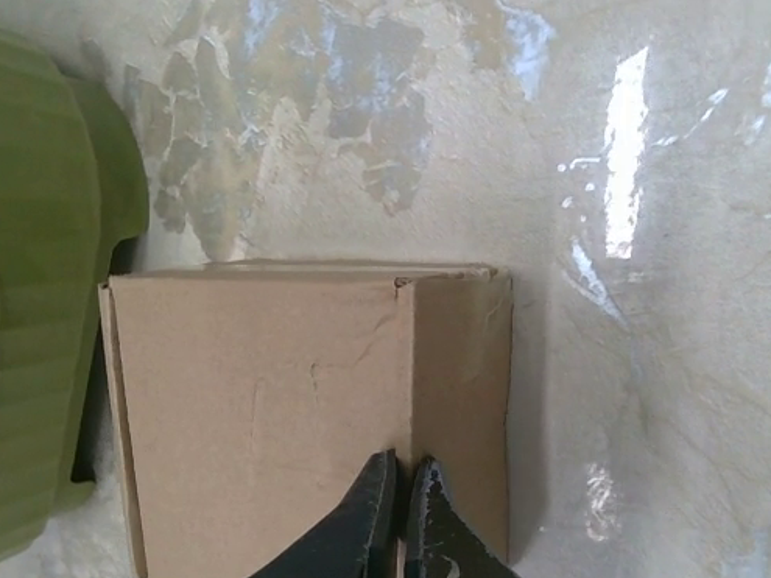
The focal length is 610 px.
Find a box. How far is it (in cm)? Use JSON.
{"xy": [264, 376], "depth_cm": 15.5}
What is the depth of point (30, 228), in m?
0.204
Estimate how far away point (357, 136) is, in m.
0.203
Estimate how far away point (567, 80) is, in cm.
17.1
